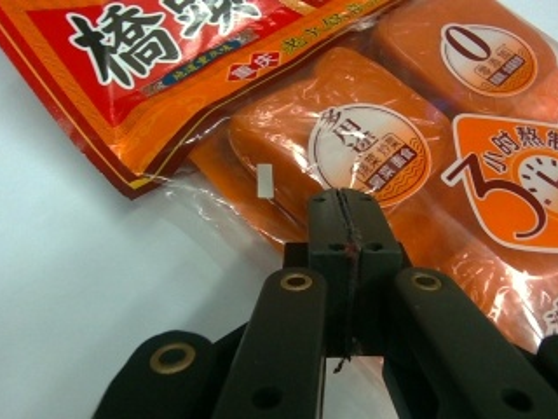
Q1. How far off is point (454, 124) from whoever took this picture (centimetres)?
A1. Roughly 10.5 cm

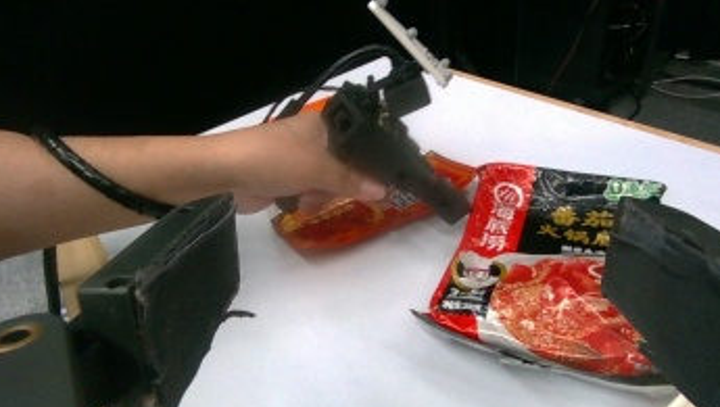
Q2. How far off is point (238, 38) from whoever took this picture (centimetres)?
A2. Roughly 126.1 cm

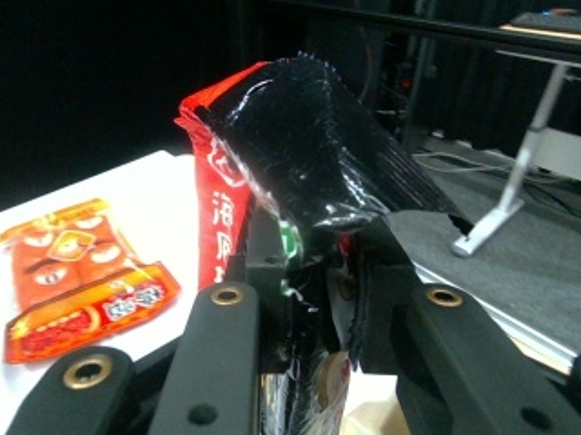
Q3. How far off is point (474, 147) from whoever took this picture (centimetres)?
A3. Roughly 211.9 cm

